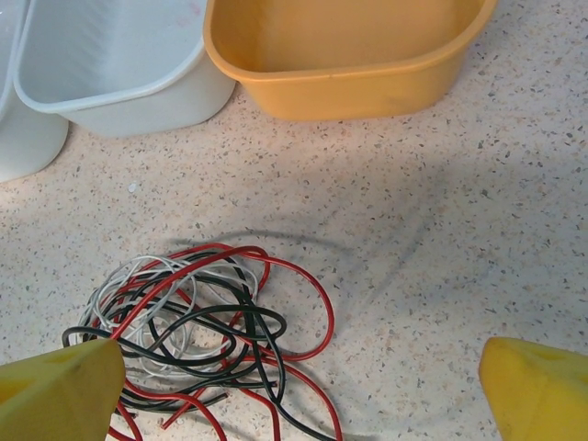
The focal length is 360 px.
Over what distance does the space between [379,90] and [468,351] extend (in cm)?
14.9

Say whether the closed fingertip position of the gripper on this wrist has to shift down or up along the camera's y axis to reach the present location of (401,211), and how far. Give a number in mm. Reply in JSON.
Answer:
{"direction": "up", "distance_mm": 42}

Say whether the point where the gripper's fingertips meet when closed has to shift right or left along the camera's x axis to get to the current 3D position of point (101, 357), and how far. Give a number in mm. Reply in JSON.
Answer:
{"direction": "left", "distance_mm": 48}

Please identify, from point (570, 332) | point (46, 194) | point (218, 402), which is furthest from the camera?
point (46, 194)

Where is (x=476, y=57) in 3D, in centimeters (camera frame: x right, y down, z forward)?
(12.1, -11.1, 23.8)

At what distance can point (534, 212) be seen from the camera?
7.94 inches

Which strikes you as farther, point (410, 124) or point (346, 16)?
point (346, 16)

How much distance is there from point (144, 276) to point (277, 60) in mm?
187

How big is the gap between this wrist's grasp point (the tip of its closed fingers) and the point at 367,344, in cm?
12.5

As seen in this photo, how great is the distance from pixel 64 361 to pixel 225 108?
0.24 metres

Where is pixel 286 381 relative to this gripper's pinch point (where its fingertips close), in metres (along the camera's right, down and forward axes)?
(-0.007, 0.058, 0.118)

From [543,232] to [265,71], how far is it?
0.21 m

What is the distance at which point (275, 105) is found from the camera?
0.744 feet

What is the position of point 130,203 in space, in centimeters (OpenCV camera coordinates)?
(-13.0, -1.6, 28.1)

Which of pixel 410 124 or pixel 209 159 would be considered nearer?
pixel 410 124

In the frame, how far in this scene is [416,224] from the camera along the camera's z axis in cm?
21.8

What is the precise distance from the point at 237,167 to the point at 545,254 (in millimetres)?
200

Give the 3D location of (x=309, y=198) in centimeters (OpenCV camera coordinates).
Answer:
(0.9, -1.7, 24.1)

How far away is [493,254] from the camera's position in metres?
0.20

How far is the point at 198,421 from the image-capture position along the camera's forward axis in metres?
0.22

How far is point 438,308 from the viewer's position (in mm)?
201

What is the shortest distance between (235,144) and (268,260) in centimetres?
10.5

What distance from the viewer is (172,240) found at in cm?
26.1

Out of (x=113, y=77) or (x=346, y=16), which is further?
(x=113, y=77)

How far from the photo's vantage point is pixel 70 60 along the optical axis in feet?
0.99

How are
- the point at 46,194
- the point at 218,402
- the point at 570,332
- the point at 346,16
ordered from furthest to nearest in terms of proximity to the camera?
the point at 46,194
the point at 346,16
the point at 218,402
the point at 570,332

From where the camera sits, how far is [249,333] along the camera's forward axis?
0.703 ft
